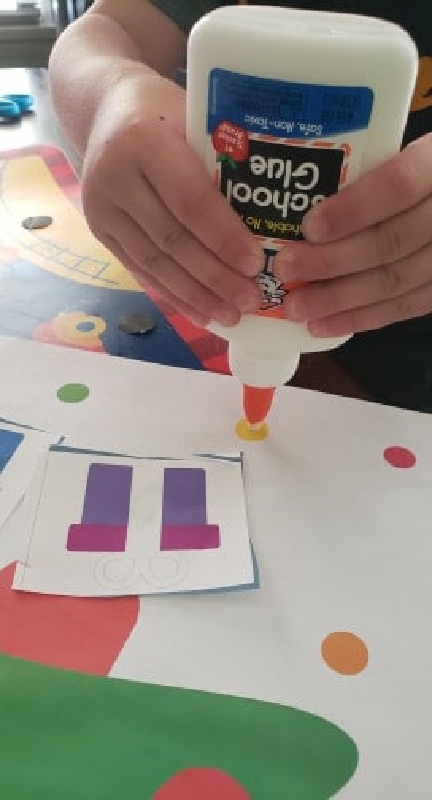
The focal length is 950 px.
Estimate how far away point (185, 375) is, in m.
0.473
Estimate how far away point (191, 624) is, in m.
0.358
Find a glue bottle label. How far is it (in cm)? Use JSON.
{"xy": [283, 154], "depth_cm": 32.3}
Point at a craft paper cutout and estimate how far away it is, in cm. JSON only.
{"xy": [134, 527], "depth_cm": 38.8}
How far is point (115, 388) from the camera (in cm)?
45.7
